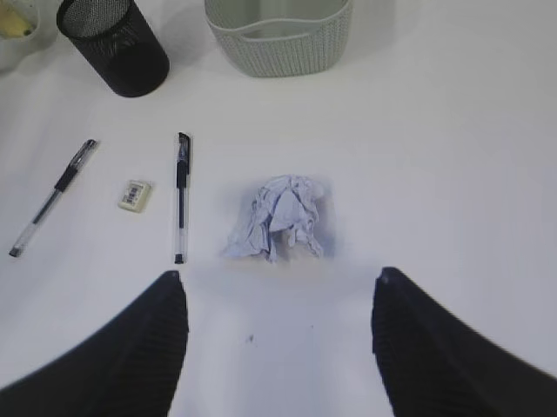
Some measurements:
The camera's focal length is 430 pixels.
The paper at <283, 206> is the target. Which way does the pen holder at <109, 30> have to move in the image to reach it, right or left? -> Right
quick one: does the basket at <273, 38> move right or left to get to the pen holder at <109, 30>? -> Left
Would the gripper's fingertips be past the basket at <273, 38> after a 50 cm push forward? Yes or no? -> Yes
